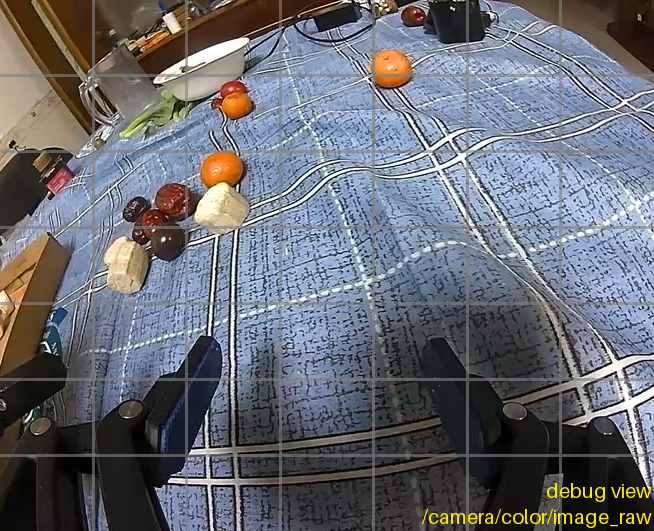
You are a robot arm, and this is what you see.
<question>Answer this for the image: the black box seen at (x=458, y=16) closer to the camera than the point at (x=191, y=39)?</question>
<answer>yes</answer>
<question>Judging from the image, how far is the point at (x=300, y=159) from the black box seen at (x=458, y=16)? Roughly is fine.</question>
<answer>24cm</answer>
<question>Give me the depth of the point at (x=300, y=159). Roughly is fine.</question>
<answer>22cm</answer>
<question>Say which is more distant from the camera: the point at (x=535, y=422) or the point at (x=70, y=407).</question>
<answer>the point at (x=70, y=407)</answer>
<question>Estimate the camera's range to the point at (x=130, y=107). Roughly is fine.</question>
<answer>45cm</answer>
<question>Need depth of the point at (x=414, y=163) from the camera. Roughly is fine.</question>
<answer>20cm</answer>
